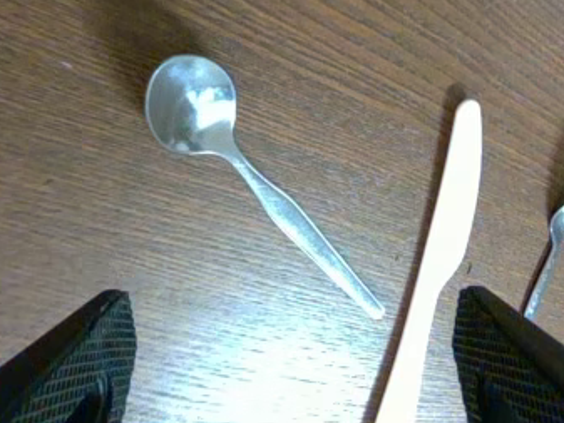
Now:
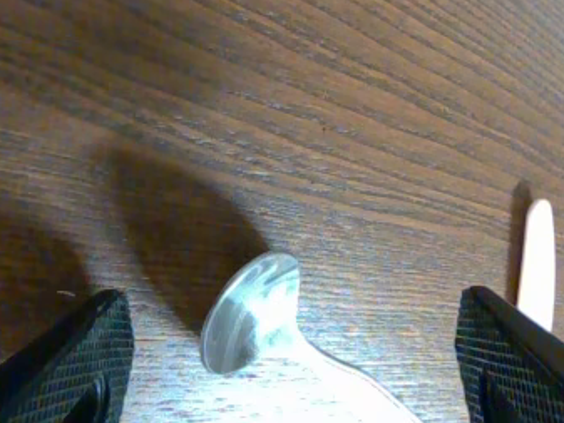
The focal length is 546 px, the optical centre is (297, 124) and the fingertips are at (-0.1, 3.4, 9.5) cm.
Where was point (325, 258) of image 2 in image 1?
[262, 95]
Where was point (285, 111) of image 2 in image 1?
out of view
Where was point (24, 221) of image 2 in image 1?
[44, 9]
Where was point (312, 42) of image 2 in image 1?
out of view
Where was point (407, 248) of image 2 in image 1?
[336, 108]
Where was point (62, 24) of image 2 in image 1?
out of view
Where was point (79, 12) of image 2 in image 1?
out of view
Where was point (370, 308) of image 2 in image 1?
[299, 146]
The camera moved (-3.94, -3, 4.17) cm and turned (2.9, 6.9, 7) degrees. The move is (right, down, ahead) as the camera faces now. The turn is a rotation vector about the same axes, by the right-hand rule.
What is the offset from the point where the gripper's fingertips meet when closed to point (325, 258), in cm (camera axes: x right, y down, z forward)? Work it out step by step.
Match in image 1: (262, 95)
Lens distortion: small
Corrected for the turn = (262, 95) rotated by (-2.9, -6.9, -7) degrees = (194, 131)
Parallax in x = 194 - 325 = -131 px
Pixels from centre = 194 - 297 = -103 px
Depth = (focal length * move right - pixels from centre * move ahead) / parallax = (546 * (-3.94) - (-103) * 4.17) / (-131) = (-2151.24 - (-429.51)) / (-131) = -1721.73 / (-131) = 13.1 cm
Right of the camera = (x - centre x) * depth / focal length = (325 - 297) * 13.1 / 546 = 0.7 cm
Down from the camera = (y - centre y) * depth / focal length = (258 - 124) * 13.1 / 546 = 3.2 cm
From the fingertips = (right, down, depth) - fingertips = (0.7, 3.2, 13.1) - (-0.1, 3.4, 9.5) = (0.8, -0.2, 3.6) cm
Between the fingers? no
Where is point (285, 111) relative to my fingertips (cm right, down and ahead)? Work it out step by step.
Match in image 1: out of view, so can't triangulate
Depth by eye ≈ 11.9 cm
Right of the camera = (x - centre x) * depth / focal length = (285 - 297) * 11.9 / 546 = -0.3 cm
Down from the camera = (y - centre y) * depth / focal length = (111 - 124) * 11.9 / 546 = -0.3 cm
From the fingertips = (right, down, depth) - fingertips = (-0.3, -0.3, 11.9) - (-0.1, 3.4, 9.5) = (-0.2, -3.7, 2.4) cm
Between the fingers? no
